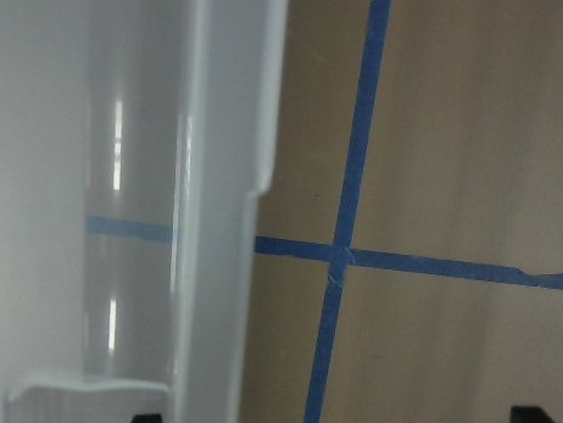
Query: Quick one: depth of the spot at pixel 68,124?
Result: Approximately 29.5 centimetres
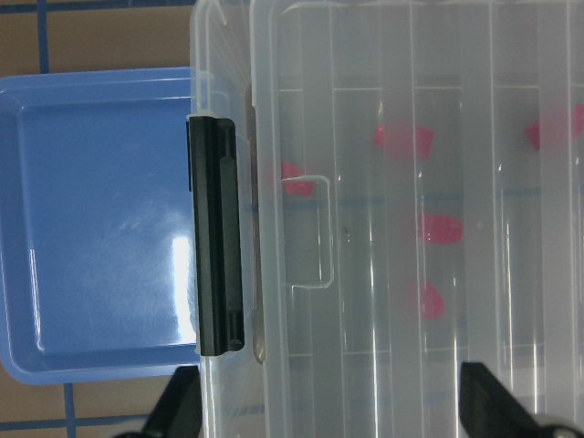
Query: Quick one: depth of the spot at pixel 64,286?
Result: Approximately 46.6 centimetres
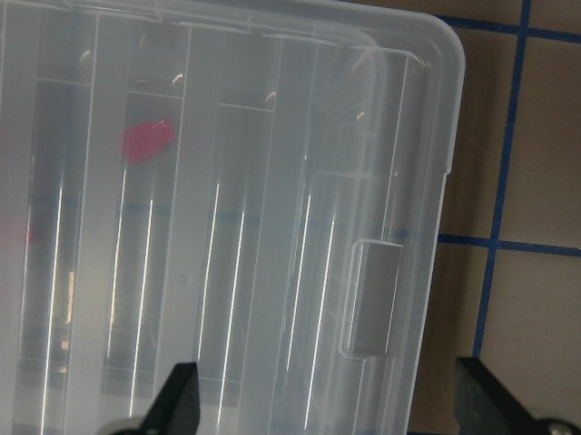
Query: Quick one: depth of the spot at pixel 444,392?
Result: Approximately 49.4 centimetres
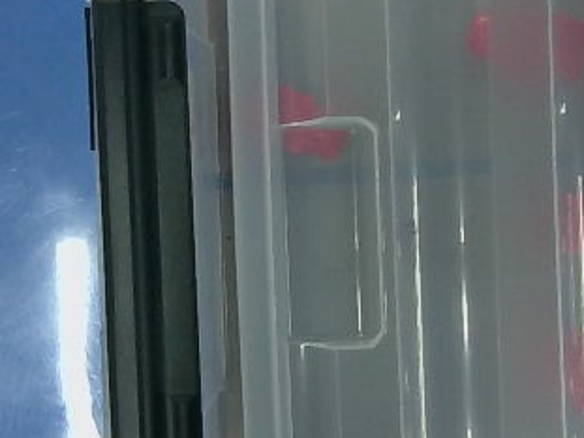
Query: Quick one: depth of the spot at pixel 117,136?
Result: Approximately 27.4 centimetres
